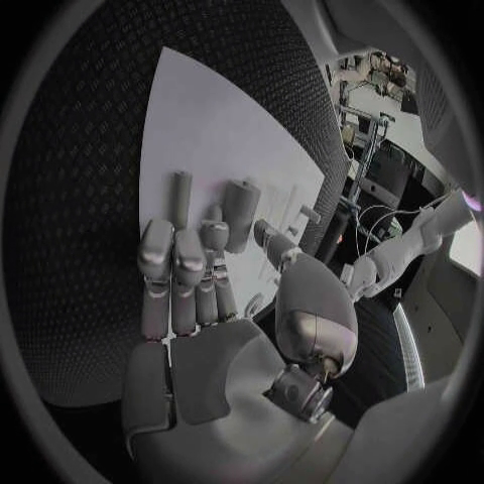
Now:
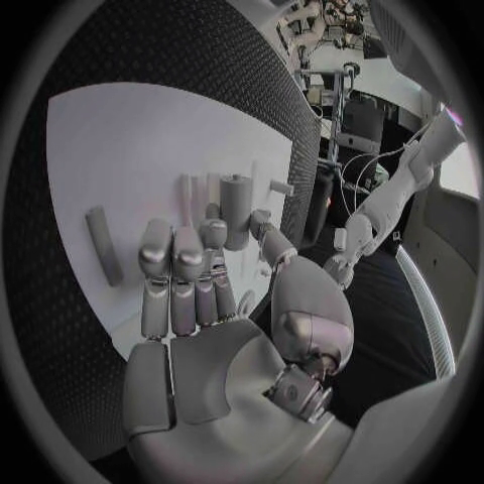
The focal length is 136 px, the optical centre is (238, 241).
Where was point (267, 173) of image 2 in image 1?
[301, 197]
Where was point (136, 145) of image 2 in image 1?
[224, 136]
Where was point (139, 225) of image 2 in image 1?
[207, 201]
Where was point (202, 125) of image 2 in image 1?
[270, 142]
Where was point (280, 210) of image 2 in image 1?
[301, 231]
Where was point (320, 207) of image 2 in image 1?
[331, 241]
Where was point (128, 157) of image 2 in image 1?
[216, 143]
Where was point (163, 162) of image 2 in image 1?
[239, 160]
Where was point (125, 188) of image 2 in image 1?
[207, 165]
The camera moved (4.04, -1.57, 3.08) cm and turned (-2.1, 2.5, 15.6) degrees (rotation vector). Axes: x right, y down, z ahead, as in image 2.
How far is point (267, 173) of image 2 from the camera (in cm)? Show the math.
Same point in image 1: (301, 197)
Lens distortion: too large to triangulate
Depth ≈ 22.7 cm
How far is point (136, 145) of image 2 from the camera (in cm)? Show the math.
Same point in image 1: (224, 136)
Lens distortion: too large to triangulate
Depth ≈ 7.7 cm
